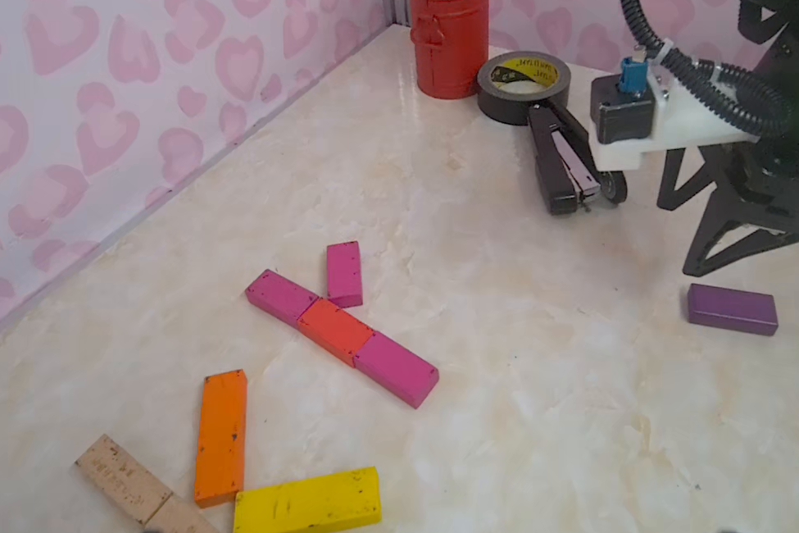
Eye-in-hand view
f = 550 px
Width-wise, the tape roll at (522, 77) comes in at 9.6 cm.
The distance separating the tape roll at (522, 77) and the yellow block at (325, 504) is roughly 49.2 cm.
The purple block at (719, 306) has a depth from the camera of 42.1 cm.
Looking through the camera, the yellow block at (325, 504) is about 34.5 cm away.
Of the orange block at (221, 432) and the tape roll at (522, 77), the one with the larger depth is the tape roll.
